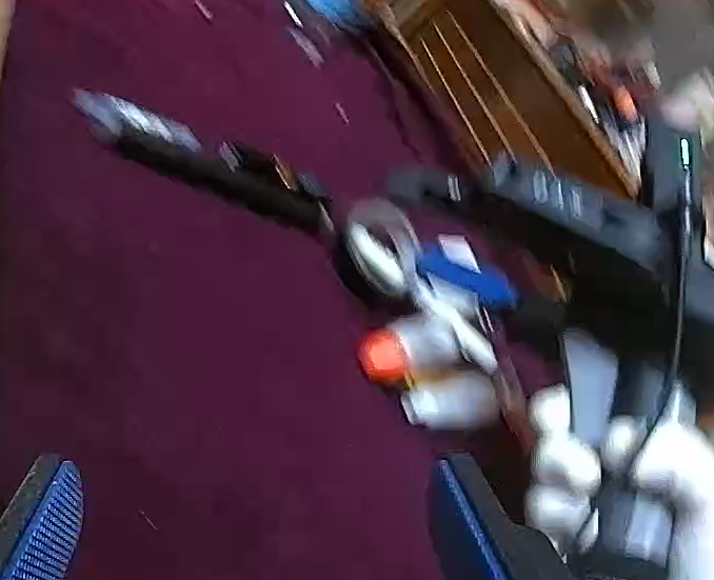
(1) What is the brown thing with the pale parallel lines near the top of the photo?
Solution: It looks like a piece of wooden furniture, perhaps a cabinet or chest.
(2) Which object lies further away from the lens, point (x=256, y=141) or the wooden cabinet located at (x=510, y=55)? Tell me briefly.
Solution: The wooden cabinet located at (x=510, y=55) is further away.
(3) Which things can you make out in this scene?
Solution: I can see a dark purplish-red surface, a blurry cluster of bottles and other small items, a brown wooden piece of furniture, a black device, a white-gloved hand and the gripper's black and blue jaws.
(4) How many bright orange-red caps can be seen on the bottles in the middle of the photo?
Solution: Just one.
